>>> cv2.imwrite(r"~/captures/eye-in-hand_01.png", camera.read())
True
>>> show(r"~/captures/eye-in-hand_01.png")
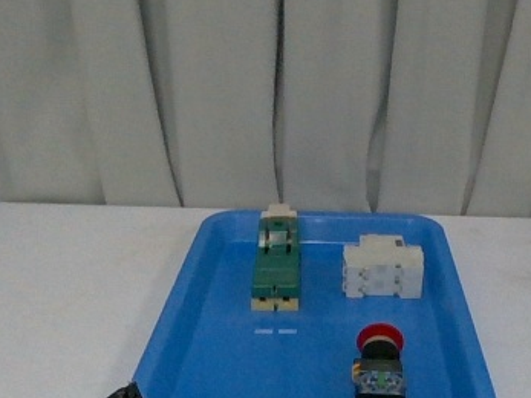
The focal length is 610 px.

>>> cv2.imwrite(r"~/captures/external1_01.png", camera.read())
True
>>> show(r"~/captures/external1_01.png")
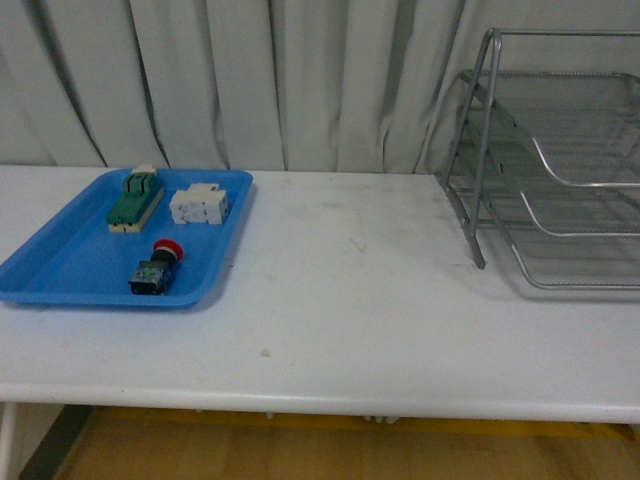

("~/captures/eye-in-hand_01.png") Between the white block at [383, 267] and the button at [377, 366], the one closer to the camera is the button.
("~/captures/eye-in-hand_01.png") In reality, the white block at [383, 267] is 75 mm wide.
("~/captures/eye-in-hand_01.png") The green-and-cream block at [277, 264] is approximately 45 mm in width.
